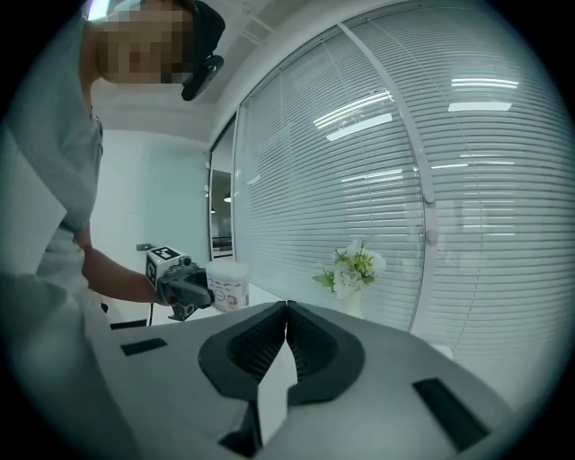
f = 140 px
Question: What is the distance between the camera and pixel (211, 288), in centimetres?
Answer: 19.6 cm.

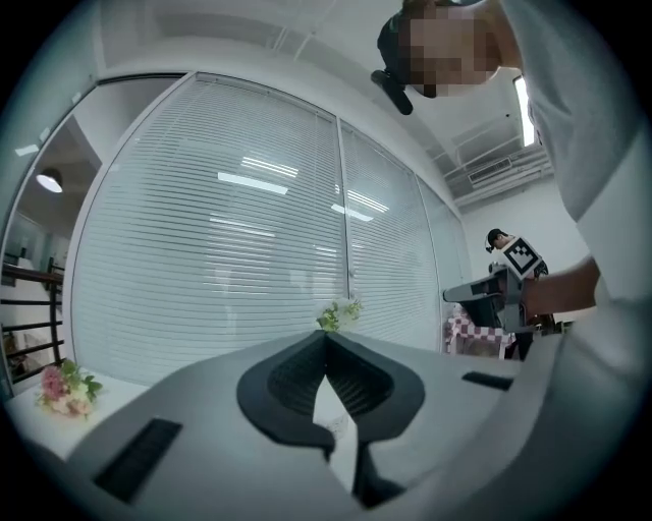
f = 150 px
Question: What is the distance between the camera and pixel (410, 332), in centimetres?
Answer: 90.1 cm.

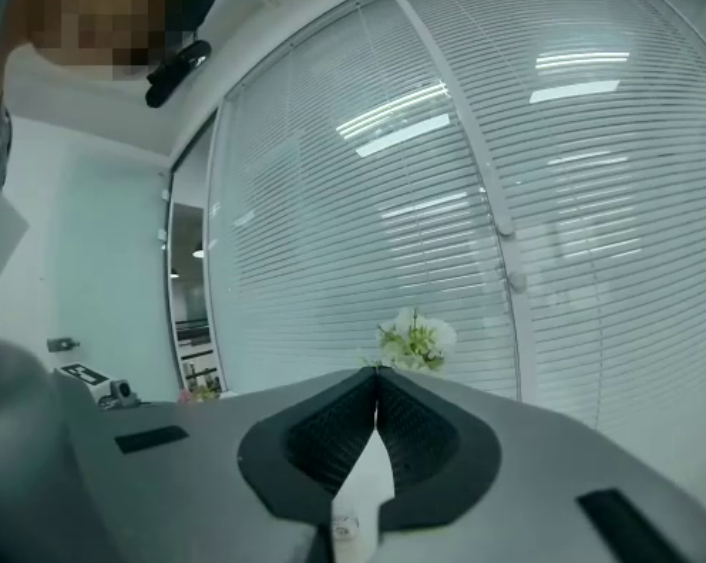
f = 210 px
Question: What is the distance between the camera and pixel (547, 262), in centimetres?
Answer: 30.7 cm.

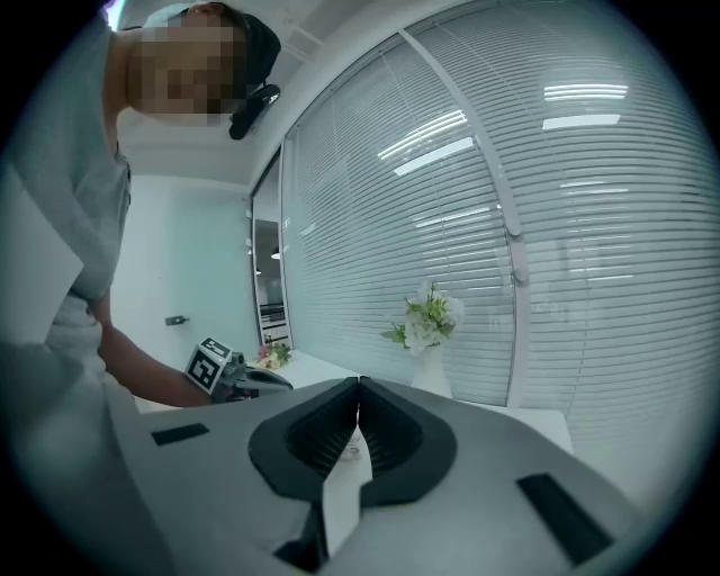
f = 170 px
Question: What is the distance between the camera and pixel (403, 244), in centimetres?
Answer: 50.0 cm.

